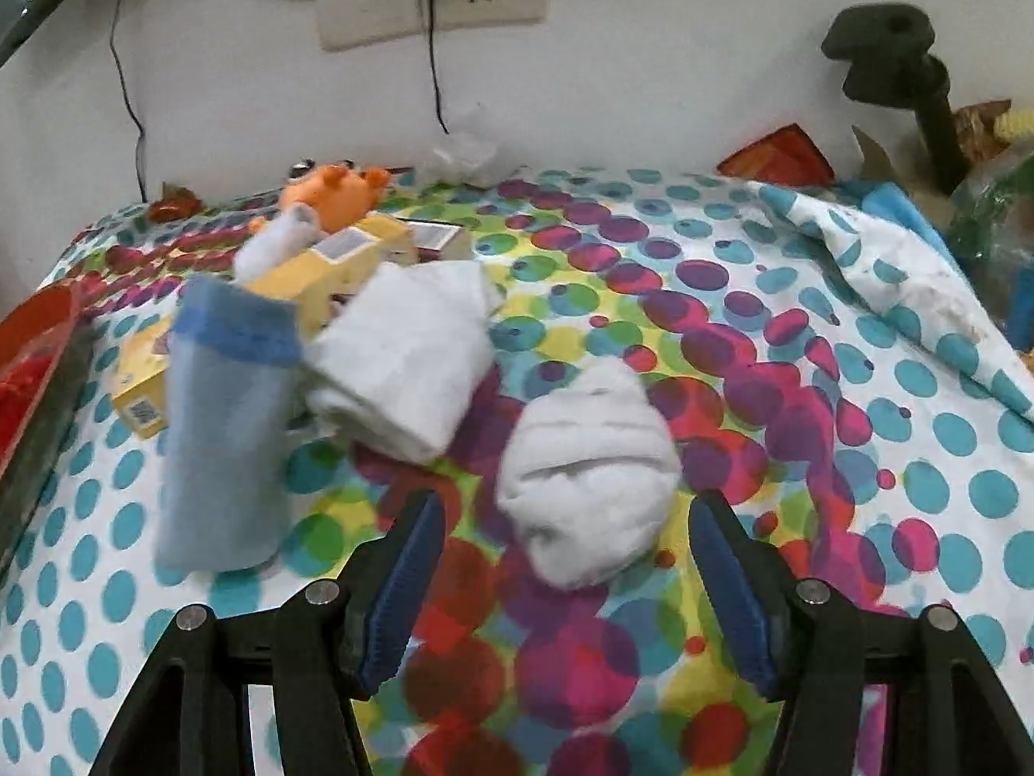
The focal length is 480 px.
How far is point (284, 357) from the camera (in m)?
0.12
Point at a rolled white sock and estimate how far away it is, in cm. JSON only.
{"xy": [587, 473], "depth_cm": 11.8}
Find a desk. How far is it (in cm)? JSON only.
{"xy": [917, 547], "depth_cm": 12.4}
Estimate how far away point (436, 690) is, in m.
0.11
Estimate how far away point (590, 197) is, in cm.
29.9
